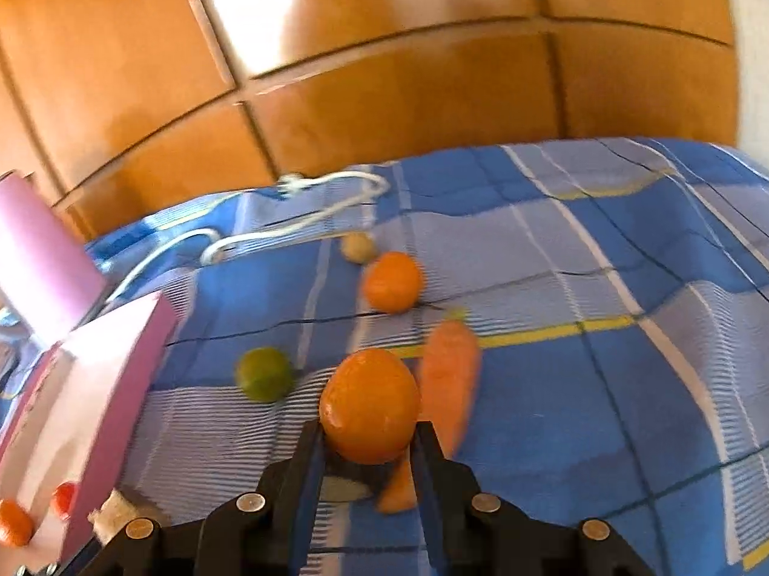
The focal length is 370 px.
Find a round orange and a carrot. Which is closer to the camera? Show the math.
Round orange: pixel (393, 282), depth: about 22.7 cm
Carrot: pixel (450, 359), depth: about 16.9 cm
Comparison: 16.9 < 22.7
Closer: carrot
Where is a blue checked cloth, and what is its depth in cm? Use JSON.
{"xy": [662, 304], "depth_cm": 16.7}
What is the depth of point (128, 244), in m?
0.498
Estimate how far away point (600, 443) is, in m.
0.135
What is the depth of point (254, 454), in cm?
18.7
